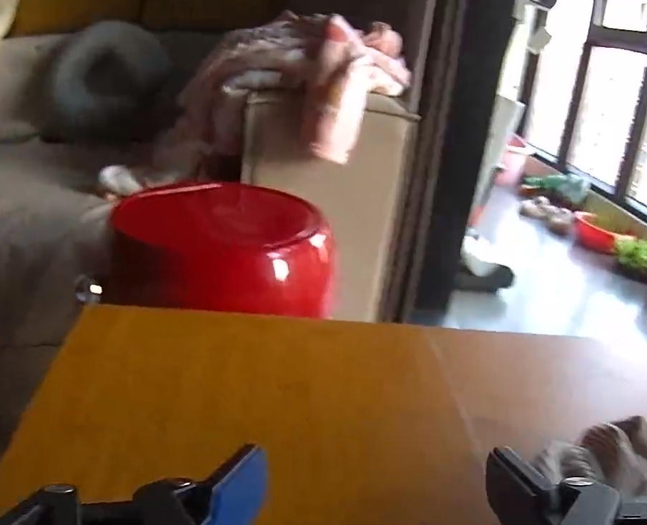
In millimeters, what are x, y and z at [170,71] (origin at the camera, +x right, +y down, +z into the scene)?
(-372, -464, 1202)

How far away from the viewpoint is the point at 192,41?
4.154 ft

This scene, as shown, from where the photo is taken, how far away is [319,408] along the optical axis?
31.6 cm

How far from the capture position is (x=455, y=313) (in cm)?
160.9

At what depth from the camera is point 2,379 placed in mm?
836

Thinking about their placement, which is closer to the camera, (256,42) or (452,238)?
(256,42)

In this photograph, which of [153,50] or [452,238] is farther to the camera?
[452,238]

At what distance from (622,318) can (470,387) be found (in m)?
1.736

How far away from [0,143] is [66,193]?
1.659ft

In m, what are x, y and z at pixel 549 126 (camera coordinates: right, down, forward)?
(1.599, -1.022, 3.555)

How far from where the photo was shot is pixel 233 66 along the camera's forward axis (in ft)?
2.503

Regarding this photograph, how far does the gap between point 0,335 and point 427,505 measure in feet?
2.620

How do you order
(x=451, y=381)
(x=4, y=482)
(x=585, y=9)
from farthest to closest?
(x=585, y=9), (x=451, y=381), (x=4, y=482)

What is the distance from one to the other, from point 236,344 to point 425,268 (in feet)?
3.826

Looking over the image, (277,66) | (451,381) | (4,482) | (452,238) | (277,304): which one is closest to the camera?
(4,482)

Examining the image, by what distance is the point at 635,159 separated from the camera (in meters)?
2.618

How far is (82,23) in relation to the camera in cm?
126.9

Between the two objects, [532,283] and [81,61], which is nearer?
[81,61]

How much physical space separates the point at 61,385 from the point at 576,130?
11.756 feet

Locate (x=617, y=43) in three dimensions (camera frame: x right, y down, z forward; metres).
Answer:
(1.729, -1.400, 2.717)

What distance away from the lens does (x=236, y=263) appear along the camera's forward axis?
0.454m

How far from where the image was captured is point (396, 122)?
0.761 metres

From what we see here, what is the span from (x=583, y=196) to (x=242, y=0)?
2347mm
